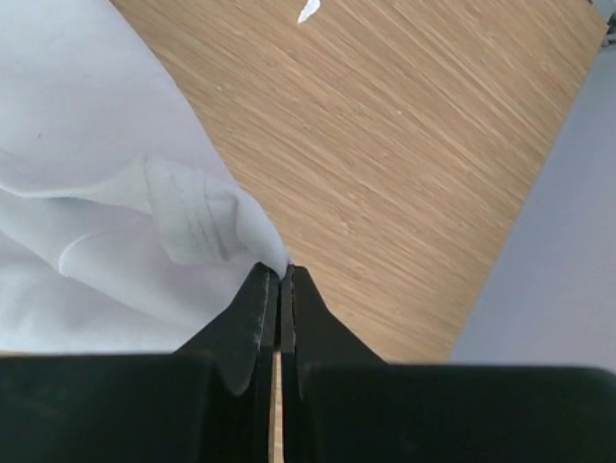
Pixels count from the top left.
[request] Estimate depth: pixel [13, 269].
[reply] It's roughly 25.7 centimetres from the lens.
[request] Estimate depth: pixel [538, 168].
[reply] It's roughly 55.6 centimetres from the lens.
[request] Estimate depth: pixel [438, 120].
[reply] It's roughly 48.1 centimetres from the lens.
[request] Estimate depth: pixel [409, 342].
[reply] It's roughly 52.1 centimetres from the lens.
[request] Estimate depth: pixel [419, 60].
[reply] It's roughly 45.7 centimetres from the lens.
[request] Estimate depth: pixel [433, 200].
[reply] It's roughly 49.7 centimetres from the lens.
